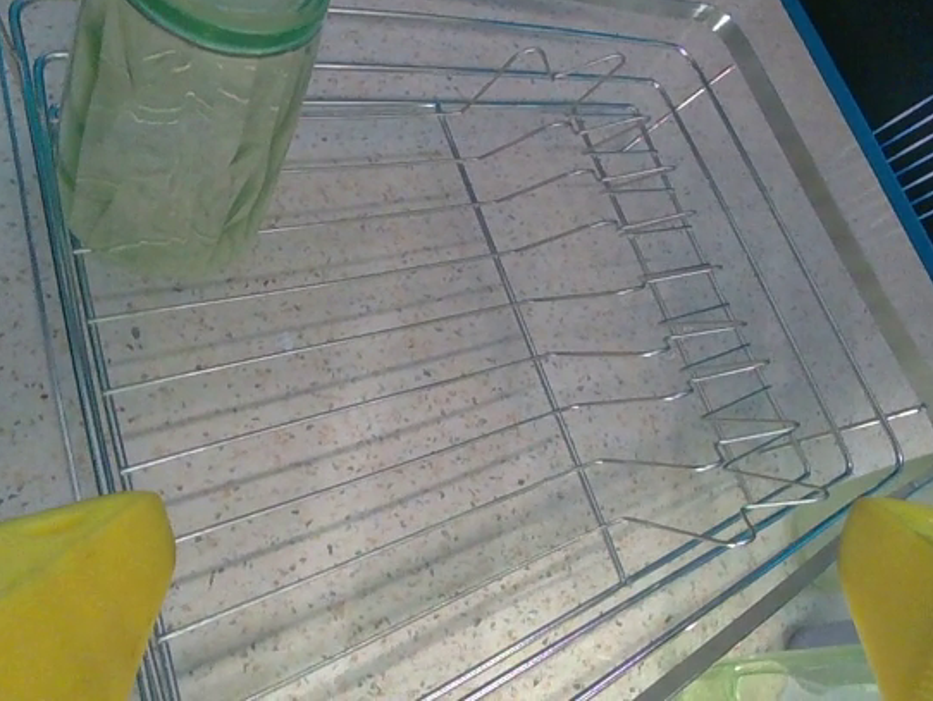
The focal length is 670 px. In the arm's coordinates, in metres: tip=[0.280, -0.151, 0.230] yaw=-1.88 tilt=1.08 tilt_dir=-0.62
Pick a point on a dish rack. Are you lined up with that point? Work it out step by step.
Dish rack: pixel (489, 433)
Going straight down, the gripper lands at: (218, 617)
Error right in the picture ~ 0.116 m
Error up in the picture ~ 0.093 m
Picture right, in the arm's axes = (cos(yaw), sin(yaw)) = (cos(-1.88), sin(-1.88)) = (-0.304, -0.953)
Picture up, in the arm's axes = (-sin(yaw), cos(yaw)) = (0.953, -0.304)
Move = error right * picture right + error up * picture up = 0.116 * (-0.304, -0.953) + 0.093 * (0.953, -0.304) = (0.053, -0.139) m
Target = tip + move = (0.280, -0.151) + (0.053, -0.139) = (0.333, -0.290) m
Length of the move = sqrt(0.053**2 + (-0.139)**2) = 0.149 m
Lined up (within 0.02 m)? 0.149 >= 0.02, so no
